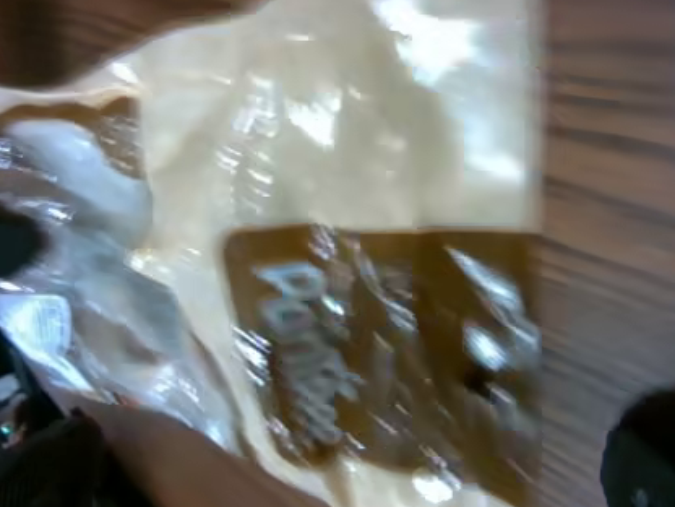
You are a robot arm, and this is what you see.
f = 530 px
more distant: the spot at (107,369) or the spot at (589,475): The spot at (107,369).
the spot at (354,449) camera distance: 5 in.
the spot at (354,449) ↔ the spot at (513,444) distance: 2 in.
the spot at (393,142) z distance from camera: 4 in.
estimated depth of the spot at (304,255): 5 in.
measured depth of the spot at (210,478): 10 in.
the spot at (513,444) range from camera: 4 in.
